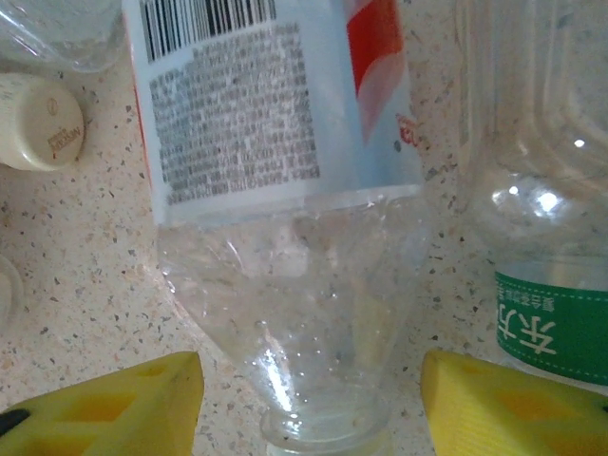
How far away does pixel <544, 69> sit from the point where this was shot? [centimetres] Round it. ~11 centimetres
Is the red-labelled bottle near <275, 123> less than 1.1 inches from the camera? No
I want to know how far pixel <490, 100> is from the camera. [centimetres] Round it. ~11 centimetres
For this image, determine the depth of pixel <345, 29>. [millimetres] ~63 millimetres
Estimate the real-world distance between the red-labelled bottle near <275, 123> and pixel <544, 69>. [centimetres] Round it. ~9 centimetres
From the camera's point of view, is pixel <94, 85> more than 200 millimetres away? No
